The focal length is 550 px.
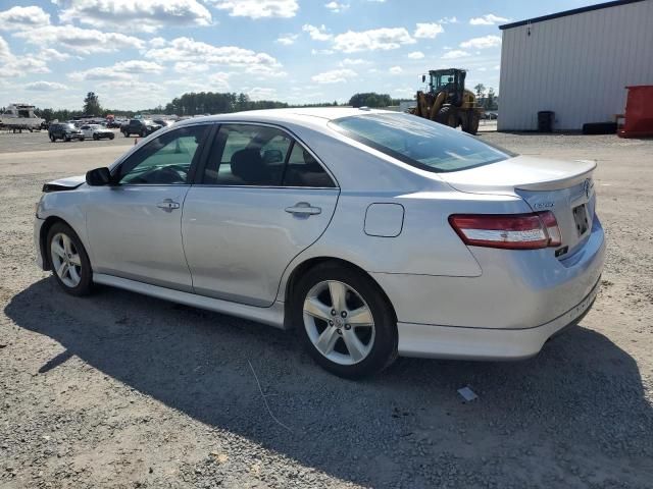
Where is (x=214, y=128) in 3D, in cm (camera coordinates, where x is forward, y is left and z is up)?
(402, 82, 85)

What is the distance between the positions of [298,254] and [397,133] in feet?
3.46

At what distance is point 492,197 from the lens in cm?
280

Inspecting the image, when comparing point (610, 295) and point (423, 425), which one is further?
point (610, 295)

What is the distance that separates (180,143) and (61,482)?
253 cm

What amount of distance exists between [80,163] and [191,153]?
1834 centimetres

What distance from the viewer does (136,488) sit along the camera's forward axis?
2.53 m

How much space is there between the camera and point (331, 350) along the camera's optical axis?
3.43m

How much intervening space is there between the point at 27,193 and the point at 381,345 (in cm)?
1145

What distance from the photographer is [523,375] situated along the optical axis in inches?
134

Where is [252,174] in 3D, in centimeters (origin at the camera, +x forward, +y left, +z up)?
(372, 50, 47)

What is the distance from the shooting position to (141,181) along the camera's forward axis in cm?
438

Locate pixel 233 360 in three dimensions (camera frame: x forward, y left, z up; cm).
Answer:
(374, 64, -79)

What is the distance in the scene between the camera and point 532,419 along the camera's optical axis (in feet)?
9.64

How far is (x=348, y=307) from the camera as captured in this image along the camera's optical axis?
3291mm

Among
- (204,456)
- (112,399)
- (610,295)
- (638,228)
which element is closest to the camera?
(204,456)

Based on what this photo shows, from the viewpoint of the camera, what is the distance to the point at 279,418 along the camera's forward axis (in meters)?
3.04

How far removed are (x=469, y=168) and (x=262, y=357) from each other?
1850 mm

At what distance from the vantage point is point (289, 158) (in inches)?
140

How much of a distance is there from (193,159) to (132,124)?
49771 millimetres

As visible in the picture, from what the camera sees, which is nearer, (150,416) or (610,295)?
(150,416)

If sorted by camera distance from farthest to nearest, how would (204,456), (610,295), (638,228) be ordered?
(638,228)
(610,295)
(204,456)

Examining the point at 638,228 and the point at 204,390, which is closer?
the point at 204,390
